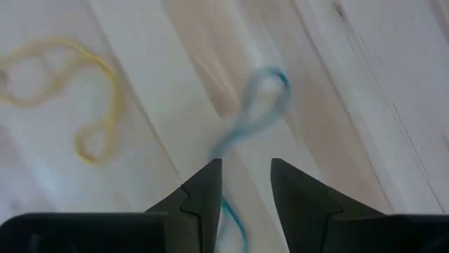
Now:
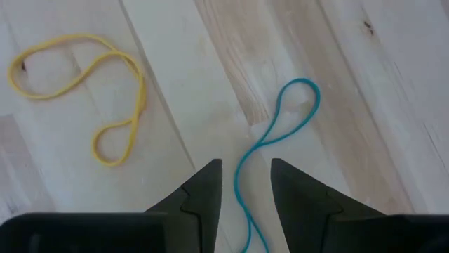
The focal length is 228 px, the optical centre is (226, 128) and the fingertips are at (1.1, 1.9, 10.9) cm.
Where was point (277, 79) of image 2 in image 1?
[245, 68]
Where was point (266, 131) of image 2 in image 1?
[236, 121]
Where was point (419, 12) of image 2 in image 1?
out of view
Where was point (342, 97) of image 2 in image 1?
[310, 83]
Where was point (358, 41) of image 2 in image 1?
[327, 24]
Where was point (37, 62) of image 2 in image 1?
[15, 70]
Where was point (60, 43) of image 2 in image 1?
[34, 50]
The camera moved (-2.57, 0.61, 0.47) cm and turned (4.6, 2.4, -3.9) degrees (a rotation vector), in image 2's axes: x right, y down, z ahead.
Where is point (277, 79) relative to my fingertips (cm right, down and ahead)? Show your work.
Match in image 1: (245, 68)
Lens distortion: small
With the camera's turn undone = (245, 68) rotated by (-4.6, -2.4, 3.9) degrees = (239, 88)
Shift in x = 239 − 277 = -38 px
Pixels from centre = 239 − 226 = 13 px
Depth = (focal length × move right − pixels from centre × move ahead) / shift = (228 × (-2.57) − 13 × 0.47) / (-38) = (-585.96 − 6.11) / (-38) = -592.07 / (-38) = 15.6 cm
Right of the camera = (x − centre x) × depth / focal length = (277 − 226) × 15.6 / 228 = 3.5 cm
Down from the camera = (y − centre y) × depth / focal length = (79 − 128) × 15.6 / 228 = -3.4 cm
Offset = (right, down, depth) − fingertips = (3.5, -3.4, 15.6) − (1.1, 1.9, 10.9) = (2.4, -5.3, 4.7) cm
Would the fingertips close on that exact spot? no
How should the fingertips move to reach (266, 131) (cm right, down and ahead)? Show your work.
Match in image 1: (236, 121)
Lens distortion: small
With the camera's turn undone = (236, 121) rotated by (-4.6, -2.4, 3.9) degrees = (226, 140)
Shift in x = 226 − 266 = -40 px
Pixels from centre = 226 − 226 = 0 px
Depth = (focal length × move right − pixels from centre × move ahead) / shift = (228 × (-2.57) − 0 × 0.47) / (-40) = (-585.96 − 0) / (-40) = -585.96 / (-40) = 14.6 cm
Right of the camera = (x − centre x) × depth / focal length = (266 − 226) × 14.6 / 228 = 2.6 cm
Down from the camera = (y − centre y) × depth / focal length = (131 − 128) × 14.6 / 228 = 0.2 cm
Offset = (right, down, depth) − fingertips = (2.6, 0.2, 14.6) − (1.1, 1.9, 10.9) = (1.5, -1.7, 3.7) cm
Would the fingertips close on that exact spot? no
